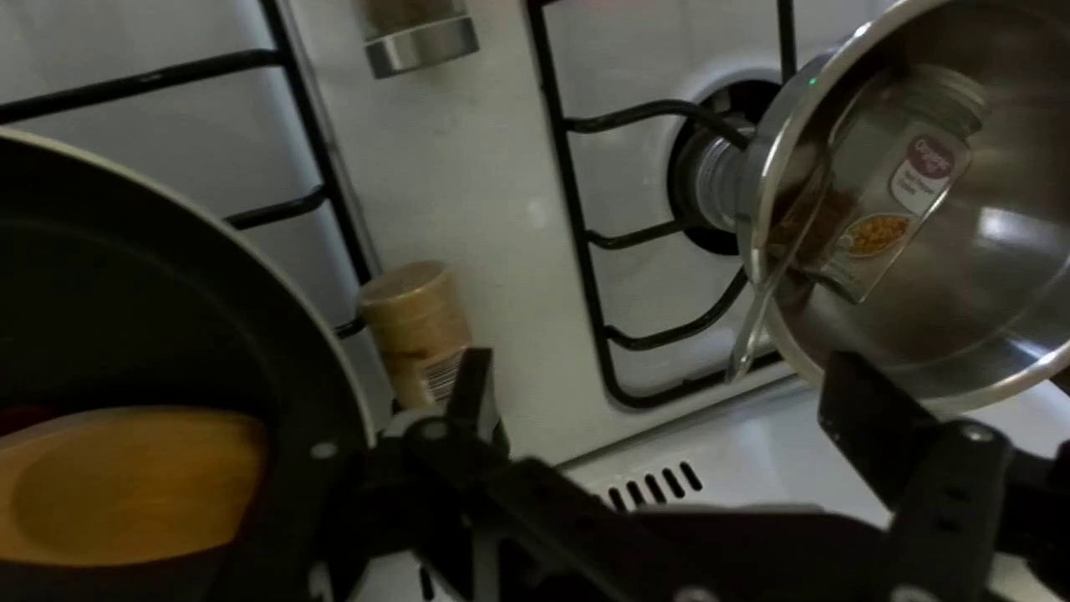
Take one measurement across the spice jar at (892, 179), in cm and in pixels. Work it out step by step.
Real size: about 5.6 cm
Edges: (829, 141), (937, 206)
Apparent size = sqrt((937 - 829)^2 + (206 - 141)^2) = 126 px
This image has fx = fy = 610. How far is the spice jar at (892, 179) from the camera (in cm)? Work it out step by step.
Depth = focal length * real size / apparent size = 610 * 5.6 / 126 = 27.1 cm
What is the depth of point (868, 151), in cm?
27.7
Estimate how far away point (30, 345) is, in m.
0.242
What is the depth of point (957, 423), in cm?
12.0
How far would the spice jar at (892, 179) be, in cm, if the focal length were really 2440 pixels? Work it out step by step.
Depth = focal length * real size / apparent size = 2440 * 5.6 / 126 = 108.4 cm
